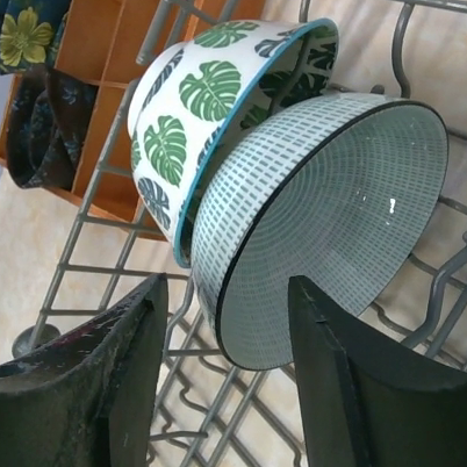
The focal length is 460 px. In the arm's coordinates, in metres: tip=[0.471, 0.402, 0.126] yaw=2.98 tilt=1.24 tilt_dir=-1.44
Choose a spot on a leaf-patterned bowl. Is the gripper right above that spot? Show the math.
Leaf-patterned bowl: at (206, 94)
Going straight down, the gripper lands at: (228, 282)
Error right in the image ~ 0.002 m
Error up in the image ~ 0.061 m
Image right, in the arm's axes = (cos(yaw), sin(yaw)) = (cos(2.98), sin(2.98)) = (-0.987, 0.161)
Image up, in the arm's axes = (-sin(yaw), cos(yaw)) = (-0.161, -0.987)
Move = error right * image right + error up * image up = 0.002 * (-0.987, 0.161) + 0.061 * (-0.161, -0.987) = (-0.012, -0.060) m
Target = tip + move = (0.471, 0.402) + (-0.012, -0.060) = (0.459, 0.342) m
Distance to move = sqrt((-0.012)**2 + (-0.060)**2) = 0.061 m
Lined up (within 0.02 m)? 0.061 >= 0.02, so no
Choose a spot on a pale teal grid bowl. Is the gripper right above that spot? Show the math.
Pale teal grid bowl: at (324, 196)
Going straight down, the gripper lands at: (228, 282)
Error right in the image ~ 0.009 m
Error up in the image ~ 0.040 m
Image right, in the arm's axes = (cos(yaw), sin(yaw)) = (cos(2.98), sin(2.98)) = (-0.987, 0.161)
Image up, in the arm's axes = (-sin(yaw), cos(yaw)) = (-0.161, -0.987)
Move = error right * image right + error up * image up = 0.009 * (-0.987, 0.161) + 0.040 * (-0.161, -0.987) = (-0.015, -0.038) m
Target = tip + move = (0.471, 0.402) + (-0.015, -0.038) = (0.456, 0.364) m
Distance to move = sqrt((-0.015)**2 + (-0.038)**2) = 0.041 m
Lined up (within 0.02 m)? 0.041 >= 0.02, so no
